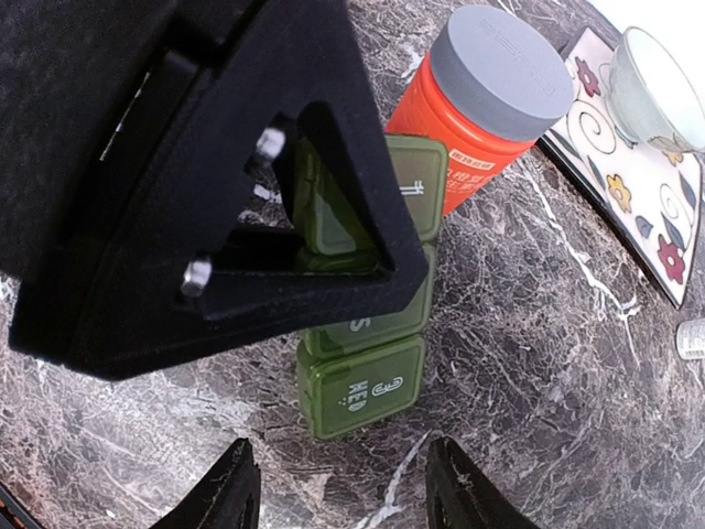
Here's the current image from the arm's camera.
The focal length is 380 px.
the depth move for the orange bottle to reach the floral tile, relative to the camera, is farther
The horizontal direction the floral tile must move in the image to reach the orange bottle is left.
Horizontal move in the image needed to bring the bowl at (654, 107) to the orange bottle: left.
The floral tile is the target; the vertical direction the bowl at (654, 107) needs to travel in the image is down.
